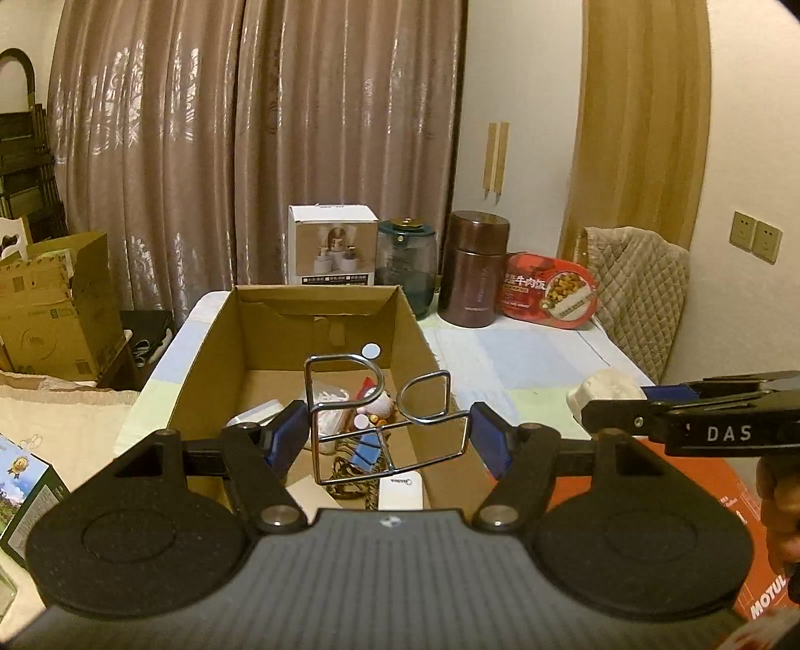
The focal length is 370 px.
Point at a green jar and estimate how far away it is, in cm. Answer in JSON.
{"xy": [405, 260], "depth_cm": 62.2}
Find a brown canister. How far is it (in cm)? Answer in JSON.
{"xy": [475, 268], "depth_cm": 62.6}
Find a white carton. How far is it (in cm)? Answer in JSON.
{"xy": [333, 245], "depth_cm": 57.1}
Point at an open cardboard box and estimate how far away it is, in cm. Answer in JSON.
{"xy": [220, 350], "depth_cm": 37.3}
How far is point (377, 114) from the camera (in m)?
1.31
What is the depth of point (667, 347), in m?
0.85
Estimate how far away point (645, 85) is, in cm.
60.4
